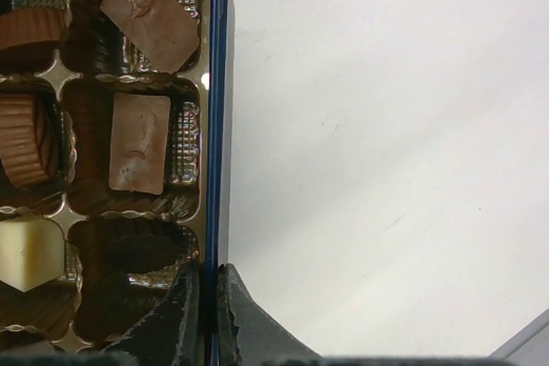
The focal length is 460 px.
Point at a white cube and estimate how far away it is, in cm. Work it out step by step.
Position in the image: (28, 236)
Edge pixels: (28, 217), (30, 289)
Size in the image = sqrt((30 - 28)^2 + (289 - 217)^2) = 72 px
Real size ≈ 2.7 cm
Distance = focal length * real size / size in the image = 460 * 2.7 / 72 = 17.2 cm
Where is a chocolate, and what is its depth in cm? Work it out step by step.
Position in the image: (140, 6)
Edge pixels: (130, 41), (175, 0)
Size in the image = sqrt((175 - 130)^2 + (41 - 0)^2) = 61 px
Real size ≈ 2.0 cm
Distance = focal length * real size / size in the image = 460 * 2.0 / 61 = 15.1 cm
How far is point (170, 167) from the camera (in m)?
0.167
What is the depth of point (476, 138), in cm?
34.8
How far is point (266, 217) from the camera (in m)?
0.290
